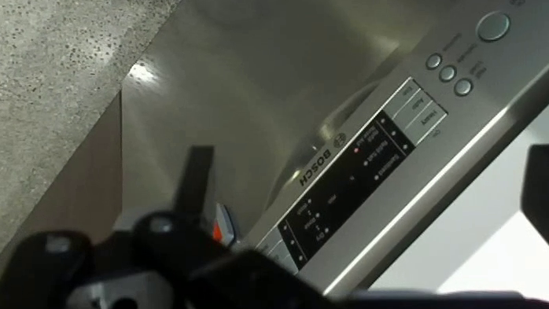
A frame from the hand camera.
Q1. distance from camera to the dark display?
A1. It's 39.8 cm away.

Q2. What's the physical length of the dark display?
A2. around 11.9 cm

